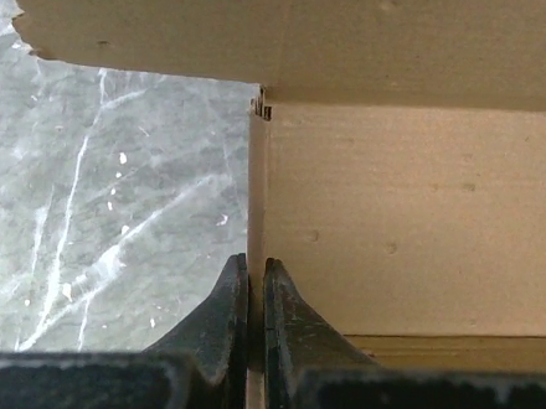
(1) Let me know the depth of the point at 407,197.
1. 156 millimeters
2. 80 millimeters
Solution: 1. 156 millimeters
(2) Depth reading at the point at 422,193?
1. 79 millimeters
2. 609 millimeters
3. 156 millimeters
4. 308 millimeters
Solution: 3. 156 millimeters
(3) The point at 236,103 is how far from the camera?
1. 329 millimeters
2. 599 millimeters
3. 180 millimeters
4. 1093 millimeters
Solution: 1. 329 millimeters
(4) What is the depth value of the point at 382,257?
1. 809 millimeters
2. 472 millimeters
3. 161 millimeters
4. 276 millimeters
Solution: 3. 161 millimeters
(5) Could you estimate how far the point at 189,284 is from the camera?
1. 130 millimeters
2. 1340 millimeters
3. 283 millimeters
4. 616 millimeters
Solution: 3. 283 millimeters
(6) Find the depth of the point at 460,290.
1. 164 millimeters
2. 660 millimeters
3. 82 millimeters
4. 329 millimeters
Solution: 1. 164 millimeters
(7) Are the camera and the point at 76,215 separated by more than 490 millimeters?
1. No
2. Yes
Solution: 1. No
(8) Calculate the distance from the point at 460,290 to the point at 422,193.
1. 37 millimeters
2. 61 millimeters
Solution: 1. 37 millimeters
